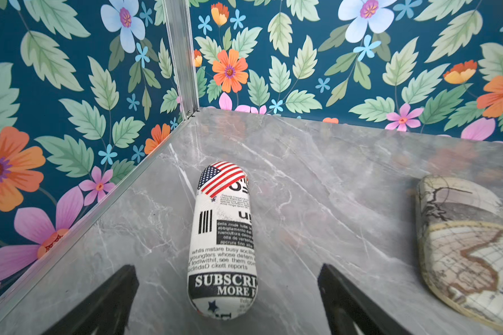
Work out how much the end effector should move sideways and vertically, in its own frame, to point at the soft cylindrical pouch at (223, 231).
Left: 7 millimetres, down: 39 millimetres.

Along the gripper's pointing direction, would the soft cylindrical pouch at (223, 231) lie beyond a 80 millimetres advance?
No.

